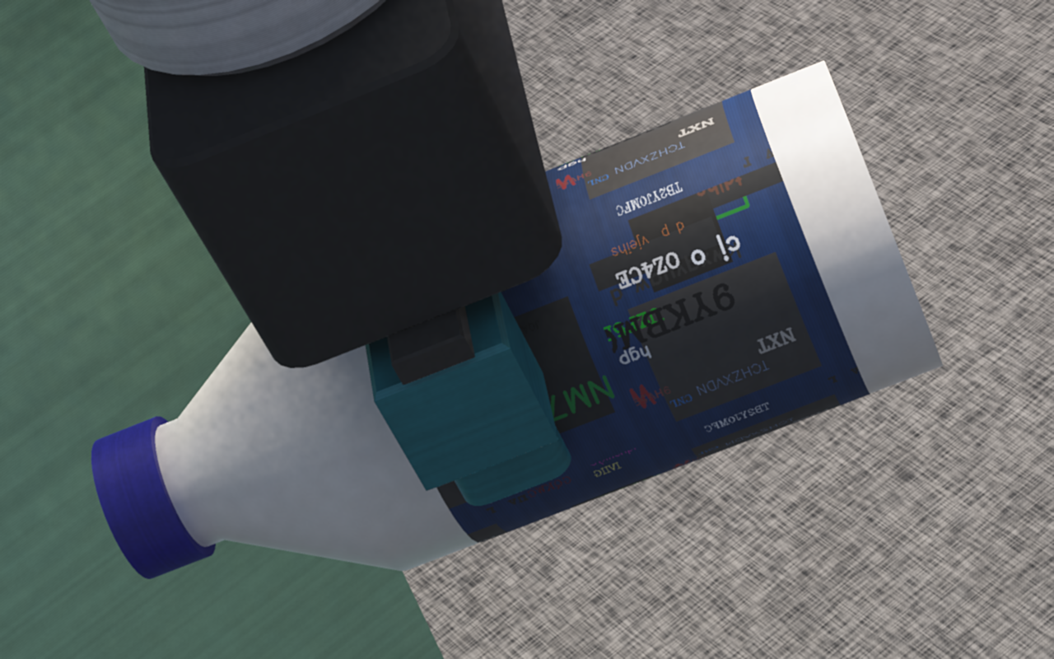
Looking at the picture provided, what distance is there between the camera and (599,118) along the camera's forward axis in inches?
83.96

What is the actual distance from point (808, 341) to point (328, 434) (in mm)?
91

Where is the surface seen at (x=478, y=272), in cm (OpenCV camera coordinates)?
(-0.8, -1.0, 48.0)

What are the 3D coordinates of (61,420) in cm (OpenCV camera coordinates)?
(-10.1, 2.0, 61.2)

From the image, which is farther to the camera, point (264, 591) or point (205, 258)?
point (264, 591)

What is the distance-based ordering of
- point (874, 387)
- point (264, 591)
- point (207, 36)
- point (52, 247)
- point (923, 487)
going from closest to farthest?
point (207, 36) → point (874, 387) → point (52, 247) → point (264, 591) → point (923, 487)

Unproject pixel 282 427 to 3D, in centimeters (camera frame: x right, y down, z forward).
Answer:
(-4.6, 1.9, 53.2)

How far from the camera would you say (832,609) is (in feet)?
5.663

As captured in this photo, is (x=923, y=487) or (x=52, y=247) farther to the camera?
(x=923, y=487)

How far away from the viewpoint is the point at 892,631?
66.96 inches

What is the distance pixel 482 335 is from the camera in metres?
0.488

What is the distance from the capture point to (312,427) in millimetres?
527

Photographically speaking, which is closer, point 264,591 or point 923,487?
point 264,591

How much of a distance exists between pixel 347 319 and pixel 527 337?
0.164ft

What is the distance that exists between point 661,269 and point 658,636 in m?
1.250

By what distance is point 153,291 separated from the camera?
61.2 cm

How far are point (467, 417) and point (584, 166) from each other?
6.8 cm

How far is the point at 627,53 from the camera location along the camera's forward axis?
7.152 ft

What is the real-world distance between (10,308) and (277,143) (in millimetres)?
153

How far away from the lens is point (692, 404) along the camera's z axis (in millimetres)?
525

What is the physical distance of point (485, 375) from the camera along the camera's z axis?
1.599 ft

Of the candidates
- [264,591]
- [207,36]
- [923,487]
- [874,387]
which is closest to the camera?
[207,36]

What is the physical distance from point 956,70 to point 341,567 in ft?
4.722
